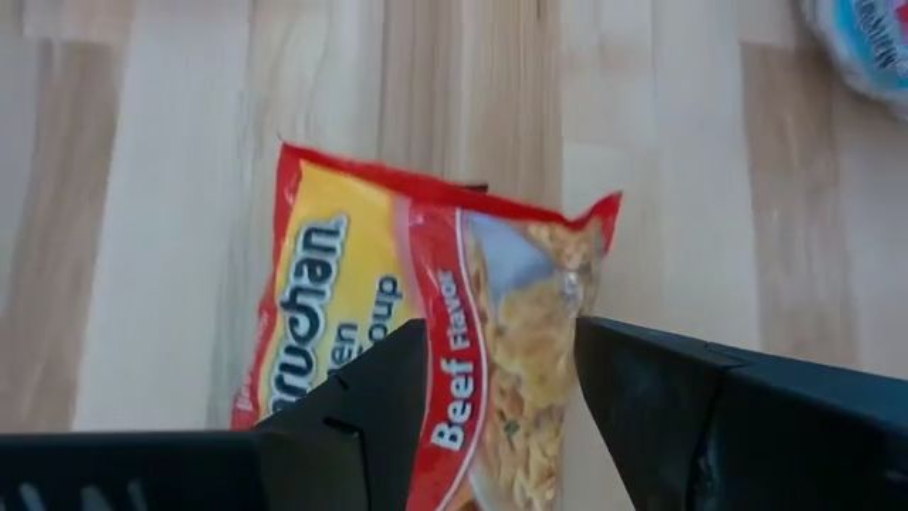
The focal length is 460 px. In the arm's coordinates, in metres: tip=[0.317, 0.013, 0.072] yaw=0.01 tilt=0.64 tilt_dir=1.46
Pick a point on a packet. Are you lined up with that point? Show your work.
Packet: at (490, 348)
Where the gripper would land if lowered vertically: (483, 352)
Gap right in the image: about 0.002 m
Gap up in the image: about 0.001 m
Image right, in the arm's axes = (cos(yaw), sin(yaw)) = (cos(0.01), sin(0.01)) = (1.000, 0.010)
Image up, in the arm's axes = (-sin(yaw), cos(yaw)) = (-0.010, 1.000)
Move = gap right * image right + gap up * image up = 0.002 * (1.000, 0.010) + 0.001 * (-0.010, 1.000) = (0.002, 0.001) m
Target = tip + move = (0.317, 0.013) + (0.002, 0.001) = (0.319, 0.014) m
Distance to move = sqrt(0.002^2 + 0.001^2) = 0.002 m
Lined up (within 0.02 m)? 0.002 < 0.02, so yes
